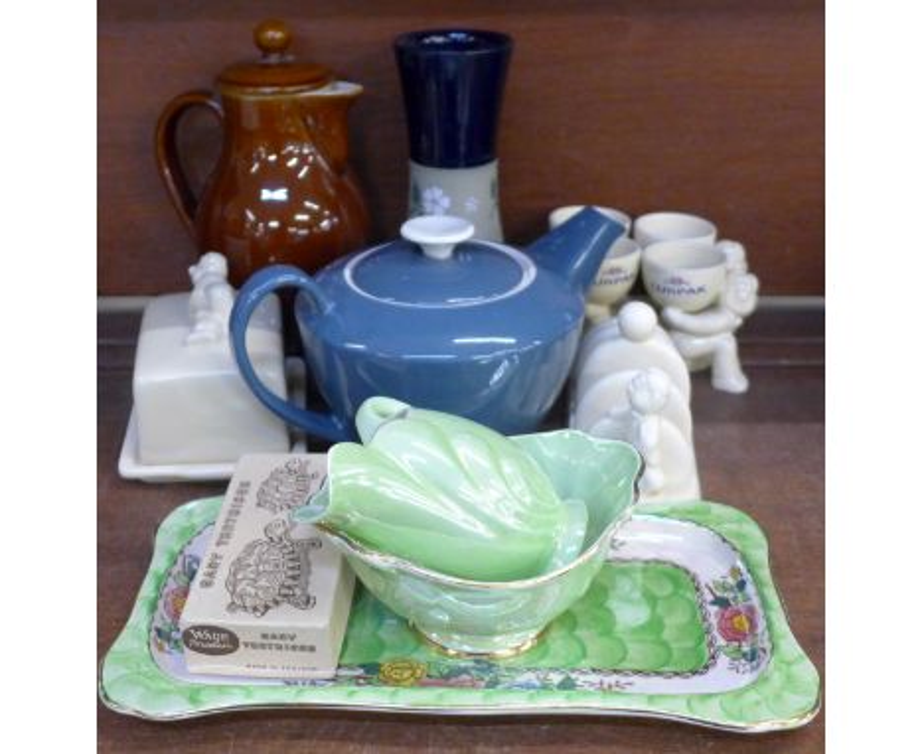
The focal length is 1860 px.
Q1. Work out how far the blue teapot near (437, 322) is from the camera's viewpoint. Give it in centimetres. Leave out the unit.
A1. 103.0

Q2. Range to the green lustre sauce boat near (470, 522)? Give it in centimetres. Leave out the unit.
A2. 91.4

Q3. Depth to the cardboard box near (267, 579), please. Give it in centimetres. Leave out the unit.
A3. 93.3

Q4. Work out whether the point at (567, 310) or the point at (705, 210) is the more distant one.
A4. point at (705, 210)

